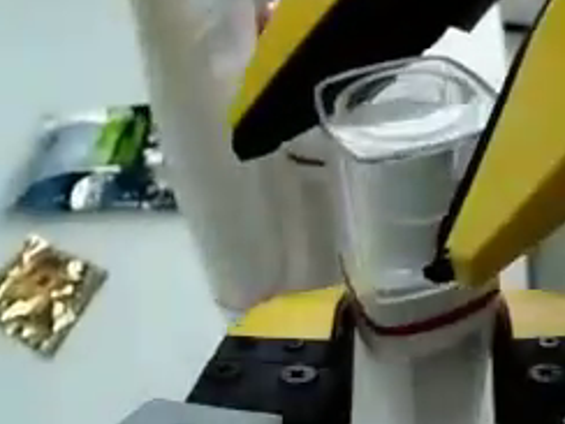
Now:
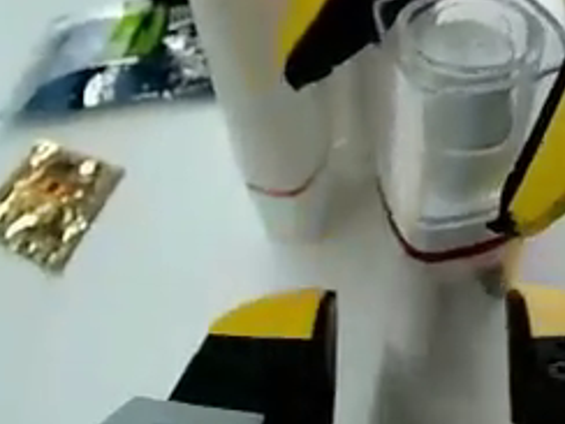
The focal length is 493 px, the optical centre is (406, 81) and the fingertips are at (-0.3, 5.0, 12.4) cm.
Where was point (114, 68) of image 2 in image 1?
[99, 175]
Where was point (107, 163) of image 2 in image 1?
[93, 264]
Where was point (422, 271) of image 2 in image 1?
[389, 346]
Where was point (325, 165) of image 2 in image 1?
[285, 277]
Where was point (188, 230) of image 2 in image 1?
[165, 331]
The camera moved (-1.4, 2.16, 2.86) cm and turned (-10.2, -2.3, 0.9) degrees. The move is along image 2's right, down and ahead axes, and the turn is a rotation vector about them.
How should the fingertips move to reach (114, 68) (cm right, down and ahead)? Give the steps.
Same point in image 1: (99, 175)
Lens distortion: too large to triangulate
Depth by eye: about 25.1 cm
Right of the camera: about -17.0 cm
Down from the camera: about -0.8 cm
Offset = (right, down, depth) - fingertips = (-17.0, -0.8, 25.1) - (-0.3, 5.0, 12.4) = (-16.7, -5.8, 12.7) cm
Is that point where the fingertips would close? no
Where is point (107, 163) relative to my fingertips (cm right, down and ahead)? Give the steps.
Same point in image 1: (93, 264)
Lens distortion: too large to triangulate
Depth by eye: about 20.0 cm
Right of the camera: about -14.2 cm
Down from the camera: about 3.9 cm
Offset = (right, down, depth) - fingertips = (-14.2, 3.9, 20.0) - (-0.3, 5.0, 12.4) = (-13.9, -1.1, 7.6) cm
Is that point where the fingertips would close? no
